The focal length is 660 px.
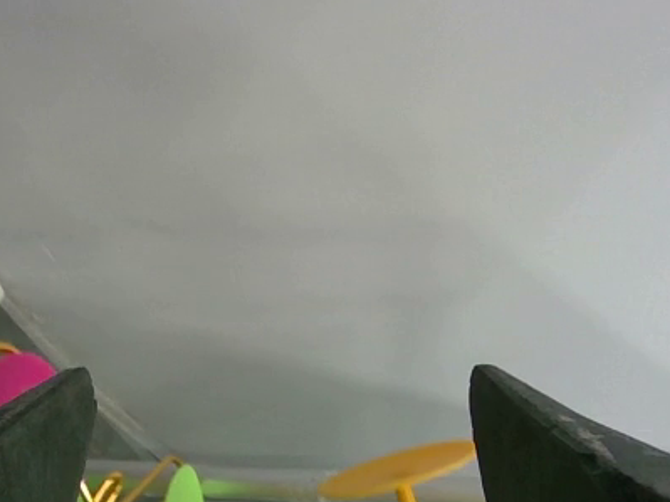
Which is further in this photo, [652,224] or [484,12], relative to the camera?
[652,224]

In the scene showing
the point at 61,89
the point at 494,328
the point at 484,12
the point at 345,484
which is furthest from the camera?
the point at 494,328

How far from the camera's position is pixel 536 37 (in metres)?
0.416

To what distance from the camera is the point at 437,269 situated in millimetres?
577

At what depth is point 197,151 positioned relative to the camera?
1.611 feet

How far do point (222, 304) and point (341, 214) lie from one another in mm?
173

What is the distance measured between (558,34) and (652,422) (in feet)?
1.768

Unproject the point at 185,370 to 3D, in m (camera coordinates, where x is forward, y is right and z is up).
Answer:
(0.737, -0.172, -0.137)

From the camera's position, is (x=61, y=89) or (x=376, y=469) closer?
(x=376, y=469)

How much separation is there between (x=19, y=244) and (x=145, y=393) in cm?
28.6

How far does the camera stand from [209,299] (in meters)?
0.625

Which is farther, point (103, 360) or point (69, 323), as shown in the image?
point (103, 360)

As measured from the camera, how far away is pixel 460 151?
0.480 meters

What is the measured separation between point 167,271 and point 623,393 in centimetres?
50.4

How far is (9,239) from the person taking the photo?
0.574 metres

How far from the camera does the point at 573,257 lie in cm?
55.8

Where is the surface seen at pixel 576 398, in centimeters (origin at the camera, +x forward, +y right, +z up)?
(73.4, 26.7, -16.4)

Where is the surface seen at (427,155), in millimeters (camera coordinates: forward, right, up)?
(484, 66, 68)

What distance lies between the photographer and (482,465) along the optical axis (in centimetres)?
13.7

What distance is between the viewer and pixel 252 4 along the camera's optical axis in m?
0.409

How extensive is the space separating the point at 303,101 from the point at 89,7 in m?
0.149

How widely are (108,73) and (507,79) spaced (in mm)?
267

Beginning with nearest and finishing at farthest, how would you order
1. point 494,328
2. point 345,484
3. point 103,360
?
point 345,484 → point 494,328 → point 103,360
